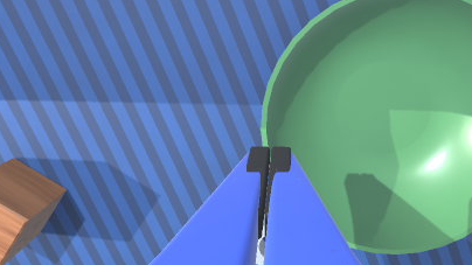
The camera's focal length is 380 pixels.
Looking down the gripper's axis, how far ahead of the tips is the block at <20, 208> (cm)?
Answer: 8.1cm.
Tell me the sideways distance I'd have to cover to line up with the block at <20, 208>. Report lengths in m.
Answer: 0.156m to the left, roughly.
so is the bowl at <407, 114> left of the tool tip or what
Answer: No
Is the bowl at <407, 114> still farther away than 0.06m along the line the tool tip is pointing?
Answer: Yes
